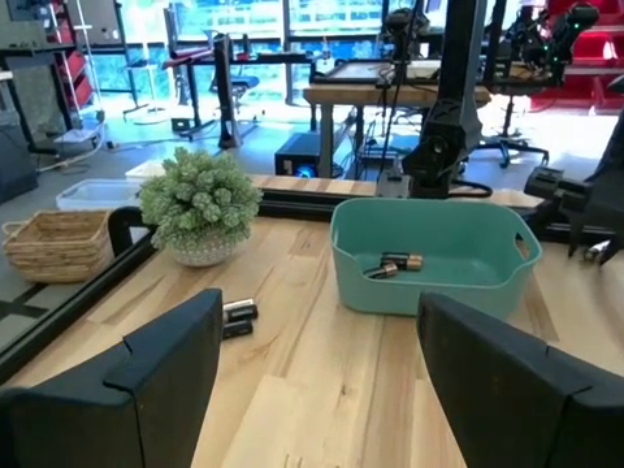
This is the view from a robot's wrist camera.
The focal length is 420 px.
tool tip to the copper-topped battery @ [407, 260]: 43.0 cm
